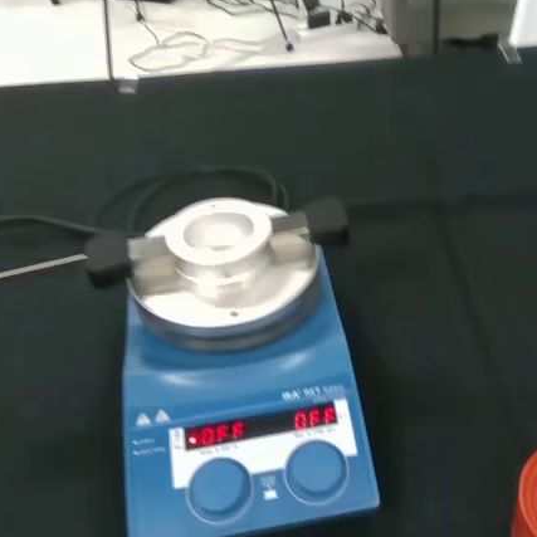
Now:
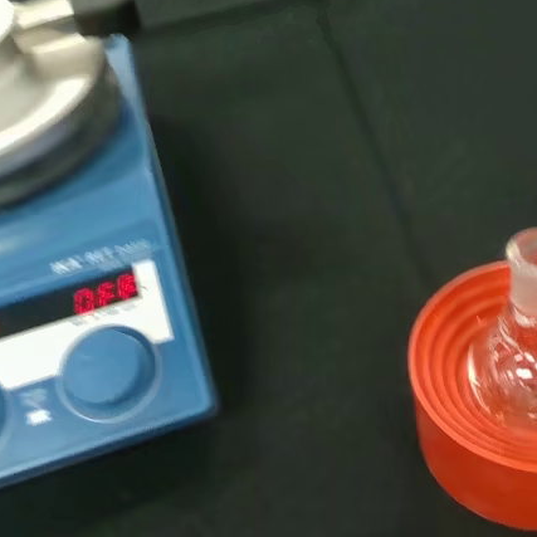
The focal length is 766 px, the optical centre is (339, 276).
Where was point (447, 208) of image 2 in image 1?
[532, 385]
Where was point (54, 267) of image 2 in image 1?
[283, 395]
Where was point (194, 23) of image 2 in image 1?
[347, 212]
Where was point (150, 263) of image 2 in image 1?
[344, 401]
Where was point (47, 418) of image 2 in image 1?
[275, 496]
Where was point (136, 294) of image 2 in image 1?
[335, 421]
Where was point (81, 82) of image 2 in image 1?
[306, 273]
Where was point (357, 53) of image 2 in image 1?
[468, 255]
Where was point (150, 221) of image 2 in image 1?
[346, 373]
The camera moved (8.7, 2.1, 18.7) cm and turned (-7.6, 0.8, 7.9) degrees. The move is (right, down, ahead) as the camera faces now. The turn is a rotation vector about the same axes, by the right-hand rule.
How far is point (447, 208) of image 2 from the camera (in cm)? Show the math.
In image 1: (532, 385)
Lens distortion: small
Corrected for the turn = (532, 385) rotated by (7.6, -0.8, -7.9) degrees = (525, 256)
Parallax in x = 525 - 447 = 78 px
Pixels from centre = 525 - 339 = 186 px
Depth = (focal length * move right - pixels from centre * move ahead) / parallax = (766 * 8.7 - 186 * 18.7) / 78 = (6664.2 - 3478.2) / 78 = 3186 / 78 = 40.8 cm
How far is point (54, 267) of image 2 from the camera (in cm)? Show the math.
In image 1: (283, 395)
Lens distortion: small
Corrected for the turn = (283, 395) rotated by (7.6, -0.8, -7.9) degrees = (283, 300)
Parallax in x = 283 - 54 = 229 px
Pixels from centre = 283 - 339 = -56 px
Depth = (focal length * move right - pixels from centre * move ahead) / parallax = (766 * 8.7 - (-56) * 18.7) / 229 = (6664.2 - (-1047.2)) / 229 = 7711.4 / 229 = 33.7 cm
